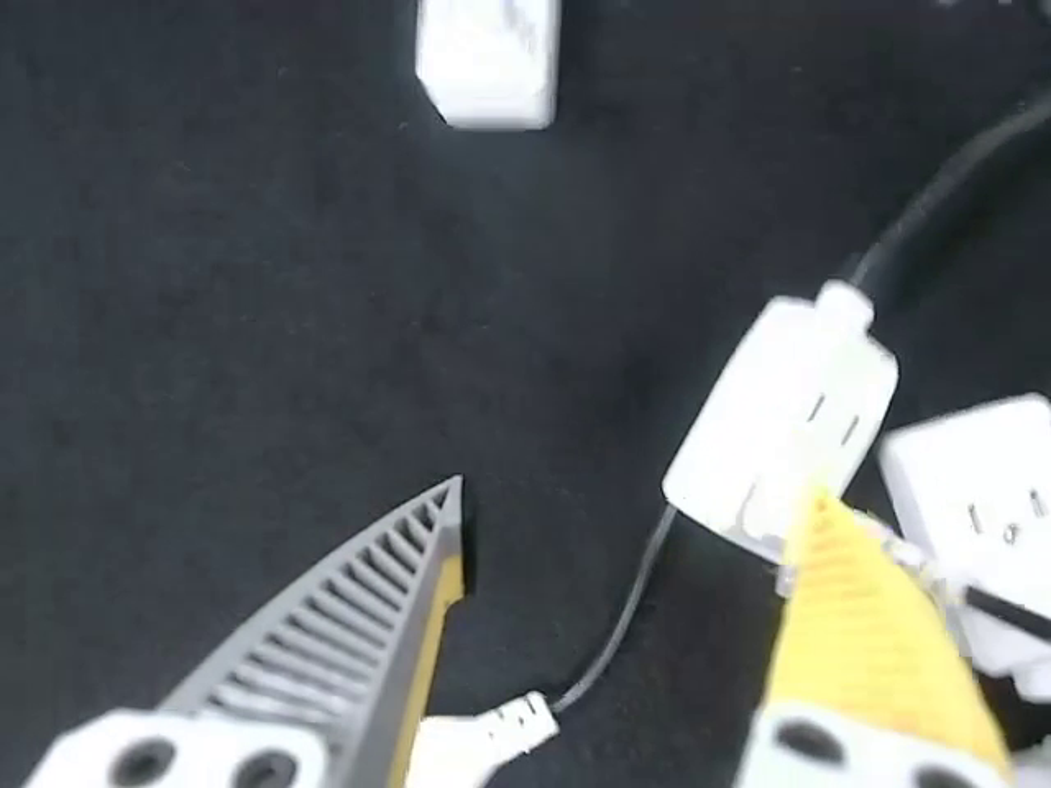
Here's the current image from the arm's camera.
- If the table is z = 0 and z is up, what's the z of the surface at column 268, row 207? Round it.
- roughly 0 inches
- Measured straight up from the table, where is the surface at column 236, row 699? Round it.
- roughly 4 inches
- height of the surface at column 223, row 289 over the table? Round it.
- roughly 0 inches
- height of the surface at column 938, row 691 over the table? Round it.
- roughly 4 inches
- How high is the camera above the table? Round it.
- roughly 7 inches
